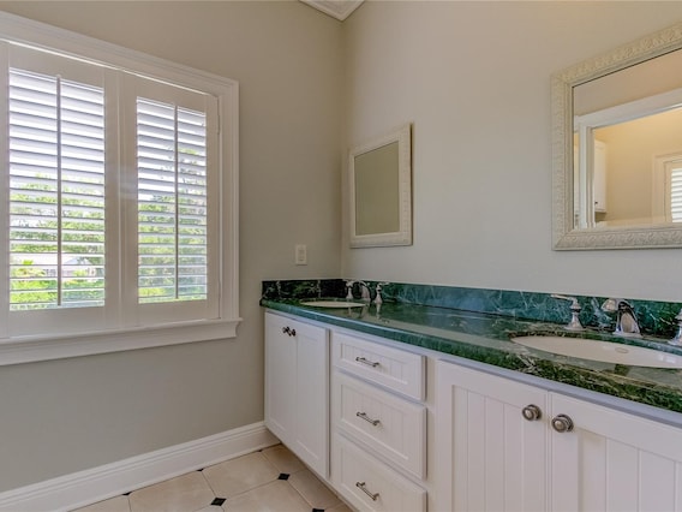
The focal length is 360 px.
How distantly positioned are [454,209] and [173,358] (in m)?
1.61

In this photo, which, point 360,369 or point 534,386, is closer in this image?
point 534,386

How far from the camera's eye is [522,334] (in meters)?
1.15

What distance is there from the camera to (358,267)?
7.68ft

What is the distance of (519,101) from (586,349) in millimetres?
983

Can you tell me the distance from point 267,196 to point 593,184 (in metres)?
1.62

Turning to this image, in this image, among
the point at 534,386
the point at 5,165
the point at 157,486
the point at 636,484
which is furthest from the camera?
the point at 157,486

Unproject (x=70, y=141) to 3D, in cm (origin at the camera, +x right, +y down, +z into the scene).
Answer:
(-117, -50, 158)

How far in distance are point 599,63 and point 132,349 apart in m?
2.25

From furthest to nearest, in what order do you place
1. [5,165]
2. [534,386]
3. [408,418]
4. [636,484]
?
[5,165] > [408,418] > [534,386] > [636,484]

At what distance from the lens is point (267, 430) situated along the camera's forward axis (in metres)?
2.14

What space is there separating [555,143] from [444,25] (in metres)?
0.88

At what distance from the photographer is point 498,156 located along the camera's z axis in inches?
60.0

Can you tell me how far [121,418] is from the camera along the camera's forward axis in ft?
5.70

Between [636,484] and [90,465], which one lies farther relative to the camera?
[90,465]

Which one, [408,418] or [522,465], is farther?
[408,418]

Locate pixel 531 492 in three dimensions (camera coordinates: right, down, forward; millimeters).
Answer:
(459, 568, 858)

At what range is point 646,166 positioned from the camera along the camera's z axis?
3.66 feet

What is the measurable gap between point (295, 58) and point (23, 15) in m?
1.31

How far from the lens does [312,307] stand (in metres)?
1.76

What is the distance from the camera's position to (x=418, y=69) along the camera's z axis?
6.23 ft

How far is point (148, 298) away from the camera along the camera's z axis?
177 cm

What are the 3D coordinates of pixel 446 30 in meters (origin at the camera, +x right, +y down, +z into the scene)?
(0.51, -1.10, 1.75)
